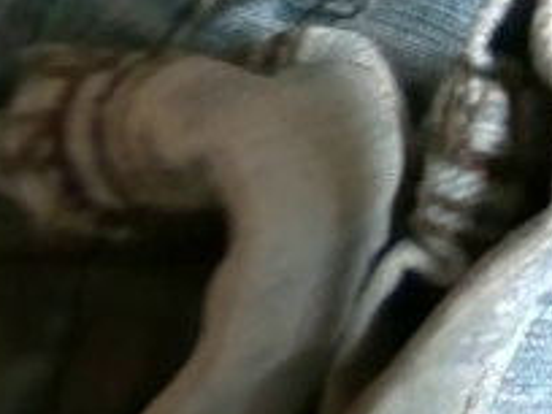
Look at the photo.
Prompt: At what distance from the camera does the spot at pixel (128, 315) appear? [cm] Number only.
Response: 10.3

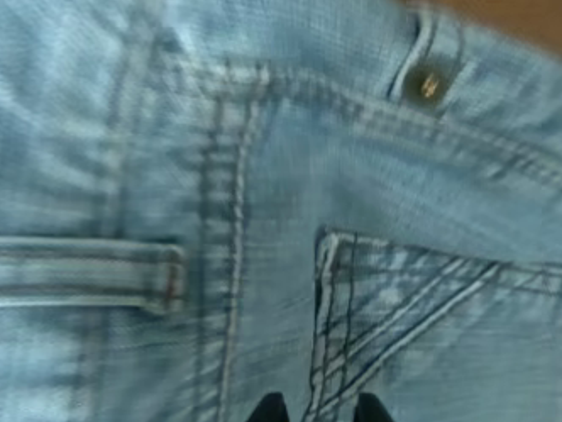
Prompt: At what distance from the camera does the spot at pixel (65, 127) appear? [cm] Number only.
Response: 14.1

